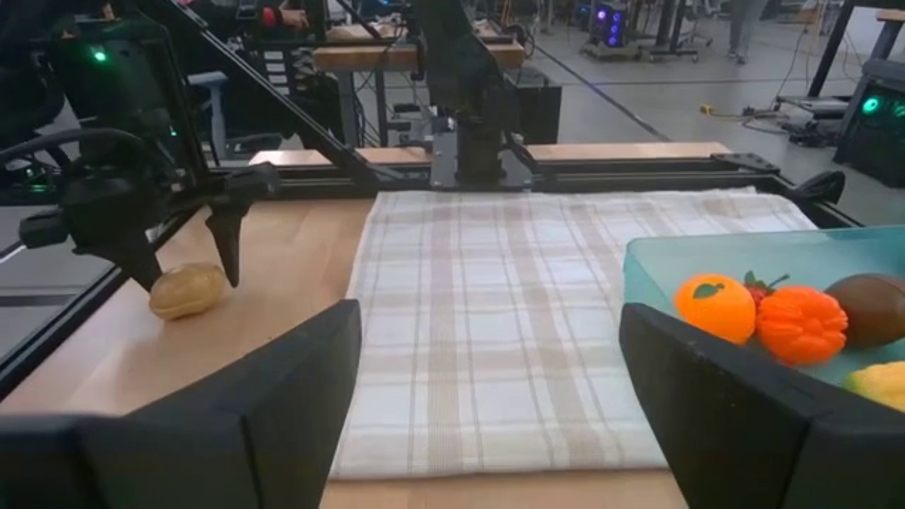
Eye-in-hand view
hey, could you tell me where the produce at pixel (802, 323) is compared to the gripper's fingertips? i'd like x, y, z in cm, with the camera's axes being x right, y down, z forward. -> (22.5, 2.9, 19.3)
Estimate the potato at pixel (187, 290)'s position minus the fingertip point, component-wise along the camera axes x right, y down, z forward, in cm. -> (-23.0, 1.4, 27.1)
